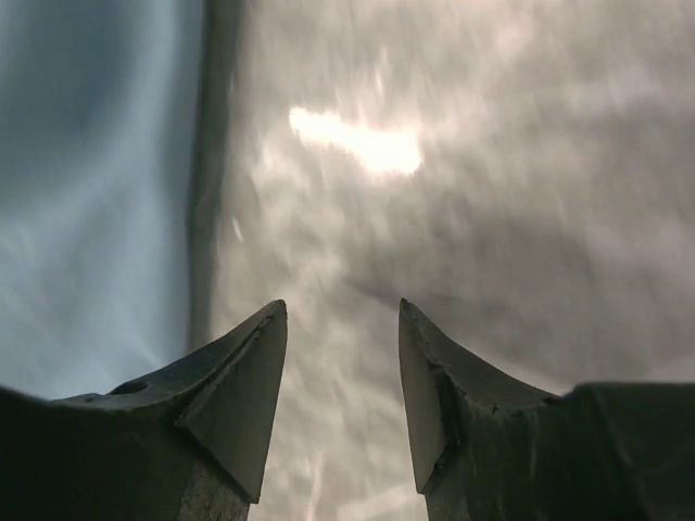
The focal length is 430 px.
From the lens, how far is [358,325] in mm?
171

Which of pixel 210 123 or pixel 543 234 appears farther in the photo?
pixel 210 123

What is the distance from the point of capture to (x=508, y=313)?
14.0 cm

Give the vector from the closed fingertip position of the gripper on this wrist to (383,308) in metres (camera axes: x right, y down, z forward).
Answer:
(0.016, 0.001, 0.013)

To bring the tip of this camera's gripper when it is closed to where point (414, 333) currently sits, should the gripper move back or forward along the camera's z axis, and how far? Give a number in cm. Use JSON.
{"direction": "back", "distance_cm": 3.7}

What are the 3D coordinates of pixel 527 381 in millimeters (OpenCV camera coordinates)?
(59, 43, 148)

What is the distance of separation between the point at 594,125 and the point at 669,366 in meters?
0.075

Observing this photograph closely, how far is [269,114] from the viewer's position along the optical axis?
0.147 meters

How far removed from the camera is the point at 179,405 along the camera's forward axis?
0.064 metres

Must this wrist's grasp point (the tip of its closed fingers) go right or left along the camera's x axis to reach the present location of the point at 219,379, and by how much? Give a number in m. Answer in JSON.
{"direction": "left", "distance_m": 0.021}

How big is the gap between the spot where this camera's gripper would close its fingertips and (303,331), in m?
0.044

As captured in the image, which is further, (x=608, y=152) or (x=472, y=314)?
(x=472, y=314)

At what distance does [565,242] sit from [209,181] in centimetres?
13.3

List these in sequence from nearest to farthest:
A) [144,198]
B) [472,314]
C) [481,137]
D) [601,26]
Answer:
[601,26], [481,137], [472,314], [144,198]

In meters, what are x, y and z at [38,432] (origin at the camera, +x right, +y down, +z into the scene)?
(-0.030, 0.016, 0.040)

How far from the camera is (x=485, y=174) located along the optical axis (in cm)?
12.4

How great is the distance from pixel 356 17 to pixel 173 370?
0.105 metres

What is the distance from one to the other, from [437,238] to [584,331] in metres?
0.054

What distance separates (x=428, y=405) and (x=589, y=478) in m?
0.053

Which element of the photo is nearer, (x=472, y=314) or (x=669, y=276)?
(x=669, y=276)

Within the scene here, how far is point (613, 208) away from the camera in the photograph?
113 mm

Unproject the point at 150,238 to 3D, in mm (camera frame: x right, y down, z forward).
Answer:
(-91, -9, 187)

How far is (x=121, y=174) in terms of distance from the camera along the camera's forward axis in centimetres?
17.7

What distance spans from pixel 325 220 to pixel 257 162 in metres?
0.034

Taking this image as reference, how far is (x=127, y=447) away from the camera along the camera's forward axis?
5.1 cm

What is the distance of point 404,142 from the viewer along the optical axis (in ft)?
0.429

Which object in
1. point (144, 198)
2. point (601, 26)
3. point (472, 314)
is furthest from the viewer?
point (144, 198)
